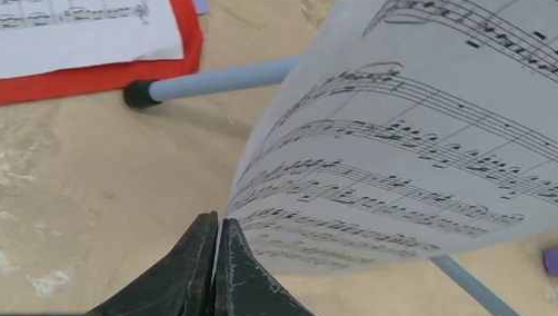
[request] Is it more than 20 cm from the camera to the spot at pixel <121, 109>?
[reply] Yep
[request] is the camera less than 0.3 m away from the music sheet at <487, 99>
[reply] Yep
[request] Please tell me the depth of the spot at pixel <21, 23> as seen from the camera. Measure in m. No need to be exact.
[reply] Approximately 0.30 m
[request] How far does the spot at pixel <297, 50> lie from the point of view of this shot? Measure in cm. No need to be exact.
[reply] Approximately 40 cm
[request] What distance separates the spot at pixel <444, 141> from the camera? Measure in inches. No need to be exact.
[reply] Approximately 6 in
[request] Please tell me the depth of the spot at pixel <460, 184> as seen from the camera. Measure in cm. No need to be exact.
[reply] Approximately 18 cm
